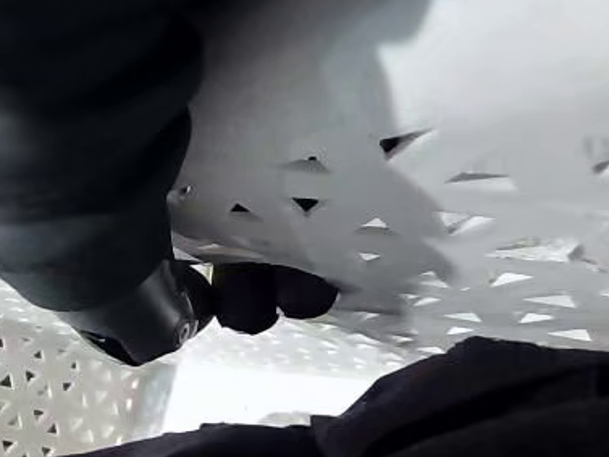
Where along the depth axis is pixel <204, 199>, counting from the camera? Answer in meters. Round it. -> approx. 0.08 meters
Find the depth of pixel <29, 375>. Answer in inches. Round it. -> approx. 8 inches
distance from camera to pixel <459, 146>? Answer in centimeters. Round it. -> approx. 7 centimeters
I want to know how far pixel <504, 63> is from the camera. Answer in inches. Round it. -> approx. 2 inches
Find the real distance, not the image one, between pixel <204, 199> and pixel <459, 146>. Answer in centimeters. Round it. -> approx. 4 centimeters
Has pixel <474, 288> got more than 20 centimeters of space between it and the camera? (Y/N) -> N
